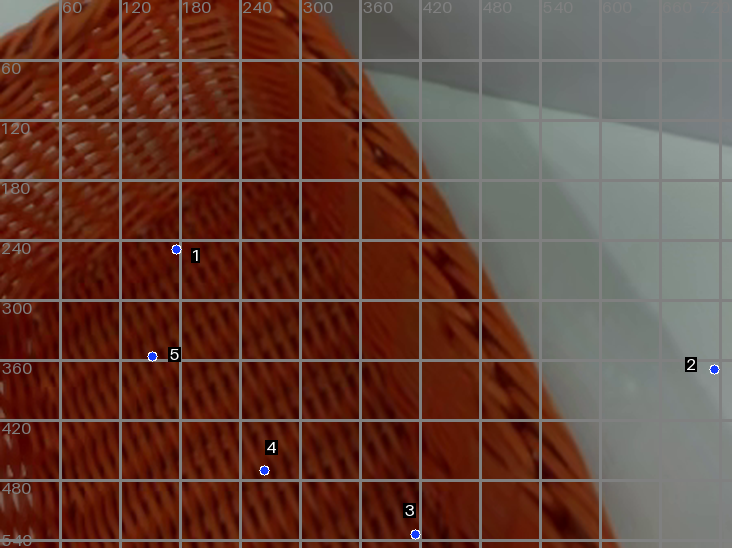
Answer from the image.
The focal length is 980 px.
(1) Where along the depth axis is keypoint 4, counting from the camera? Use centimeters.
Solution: Approx. 34.3 cm.
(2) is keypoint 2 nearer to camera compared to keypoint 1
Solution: Yep.
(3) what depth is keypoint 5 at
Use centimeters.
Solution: Approx. 38.1 cm.
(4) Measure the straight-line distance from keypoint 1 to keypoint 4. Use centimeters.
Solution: Approx. 10.5 cm.
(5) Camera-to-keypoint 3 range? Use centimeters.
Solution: Approx. 31.5 cm.
